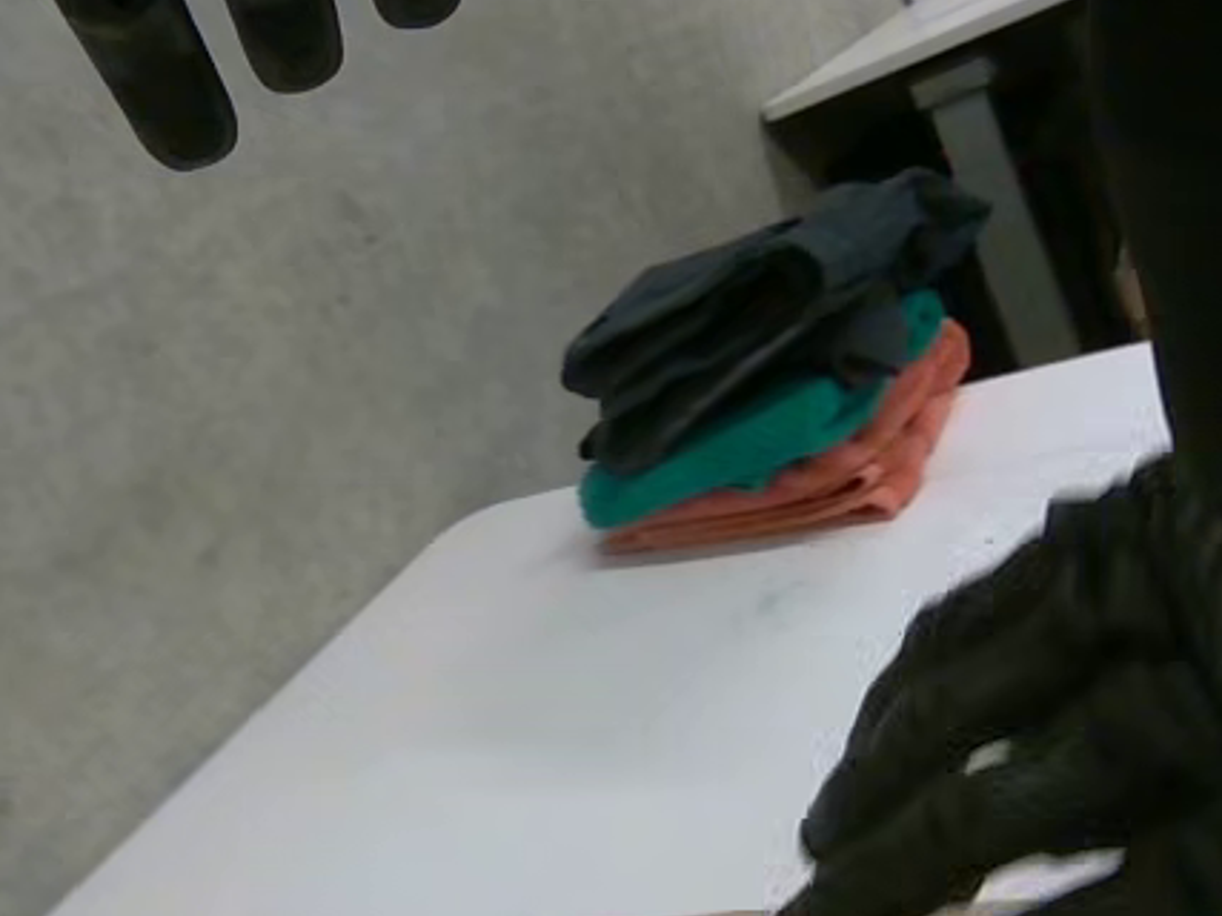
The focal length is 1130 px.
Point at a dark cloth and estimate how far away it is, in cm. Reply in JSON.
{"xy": [745, 313], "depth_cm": 59.7}
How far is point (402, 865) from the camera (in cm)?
51.1
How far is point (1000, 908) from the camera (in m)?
0.345
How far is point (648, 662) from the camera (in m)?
0.585
